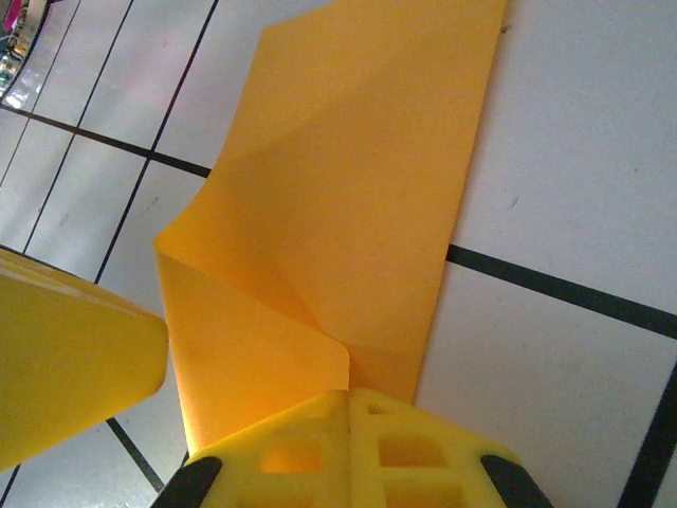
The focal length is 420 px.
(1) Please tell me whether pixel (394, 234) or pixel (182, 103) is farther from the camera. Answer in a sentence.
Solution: When pixel (394, 234) and pixel (182, 103) are compared by camera distance, the farther is pixel (182, 103).
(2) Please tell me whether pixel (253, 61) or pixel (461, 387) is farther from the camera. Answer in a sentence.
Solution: When pixel (253, 61) and pixel (461, 387) are compared by camera distance, the farther is pixel (253, 61).
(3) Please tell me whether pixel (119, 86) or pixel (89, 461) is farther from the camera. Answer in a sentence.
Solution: When pixel (119, 86) and pixel (89, 461) are compared by camera distance, the farther is pixel (119, 86).
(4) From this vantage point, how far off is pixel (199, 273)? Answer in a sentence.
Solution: From the look of it, pixel (199, 273) is 5.7 inches from the camera.
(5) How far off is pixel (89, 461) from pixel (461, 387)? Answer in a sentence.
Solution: A straight line from pixel (461, 387) to pixel (89, 461) would be 5.8 inches long.
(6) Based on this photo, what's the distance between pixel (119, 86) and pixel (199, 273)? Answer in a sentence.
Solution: Pixel (199, 273) lies at a distance from pixel (119, 86) of about 6.0 inches.
